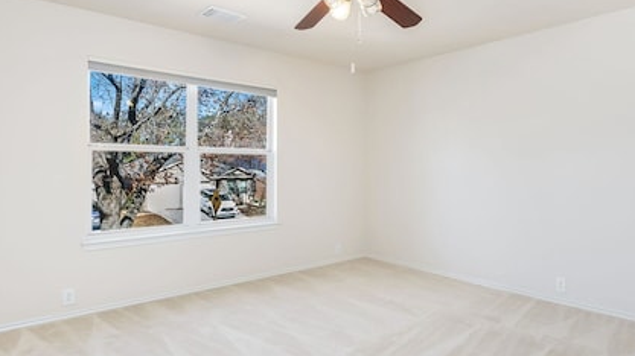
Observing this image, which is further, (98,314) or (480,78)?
(480,78)

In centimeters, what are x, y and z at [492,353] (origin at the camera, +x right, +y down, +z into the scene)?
(119, 119, 283)

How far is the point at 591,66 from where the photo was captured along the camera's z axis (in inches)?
141

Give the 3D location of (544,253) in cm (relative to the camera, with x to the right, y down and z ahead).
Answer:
(217, 72, 394)

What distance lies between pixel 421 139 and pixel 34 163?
12.7 ft

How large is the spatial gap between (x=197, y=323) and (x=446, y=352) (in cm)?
192

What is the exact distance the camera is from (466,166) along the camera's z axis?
15.0 feet

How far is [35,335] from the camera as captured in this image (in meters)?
3.21

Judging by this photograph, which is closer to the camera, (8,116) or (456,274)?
(8,116)

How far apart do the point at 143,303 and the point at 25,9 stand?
260cm

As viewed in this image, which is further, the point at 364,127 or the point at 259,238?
the point at 364,127

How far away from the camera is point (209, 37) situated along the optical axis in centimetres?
428

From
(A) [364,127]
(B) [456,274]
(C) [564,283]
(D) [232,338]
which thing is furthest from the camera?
(A) [364,127]

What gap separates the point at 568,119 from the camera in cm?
375

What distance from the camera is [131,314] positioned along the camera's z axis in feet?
12.0

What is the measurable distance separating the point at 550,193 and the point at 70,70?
14.4 ft

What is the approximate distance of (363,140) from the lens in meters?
5.74

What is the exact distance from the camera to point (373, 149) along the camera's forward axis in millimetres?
5655

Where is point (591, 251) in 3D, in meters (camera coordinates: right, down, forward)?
(2.42, 0.65, 3.62)

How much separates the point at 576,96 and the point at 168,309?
410 cm

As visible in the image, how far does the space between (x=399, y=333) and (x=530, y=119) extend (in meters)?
2.43

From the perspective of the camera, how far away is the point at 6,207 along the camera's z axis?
3318mm

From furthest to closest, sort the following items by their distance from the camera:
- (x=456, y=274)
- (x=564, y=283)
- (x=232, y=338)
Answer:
(x=456, y=274)
(x=564, y=283)
(x=232, y=338)
